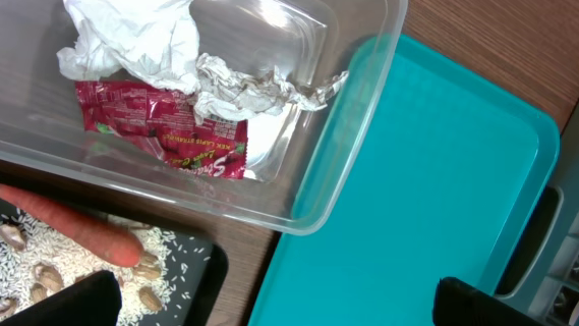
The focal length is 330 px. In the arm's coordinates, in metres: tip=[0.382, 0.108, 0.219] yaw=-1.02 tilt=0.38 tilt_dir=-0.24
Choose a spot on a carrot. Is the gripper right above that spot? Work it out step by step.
Carrot: pixel (115, 246)
Going straight down, the gripper lands at: (215, 173)
Gap right in the picture ≈ -0.082 m
Gap up in the picture ≈ -0.060 m
Picture right, in the arm's axes = (cos(yaw), sin(yaw)) = (cos(-1.02), sin(-1.02)) = (0.523, -0.852)
Picture up, in the arm's axes = (-sin(yaw), cos(yaw)) = (0.852, 0.523)
Move = gap right * picture right + gap up * picture up = -0.082 * (0.523, -0.852) + (-0.060) * (0.852, 0.523) = (-0.094, 0.038) m
Target = tip + move = (0.382, 0.108) + (-0.094, 0.038) = (0.288, 0.146) m
Distance to move = sqrt((-0.094)^2 + 0.038^2) = 0.101 m
Lined up (within 0.02 m)? 0.101 >= 0.02, so no
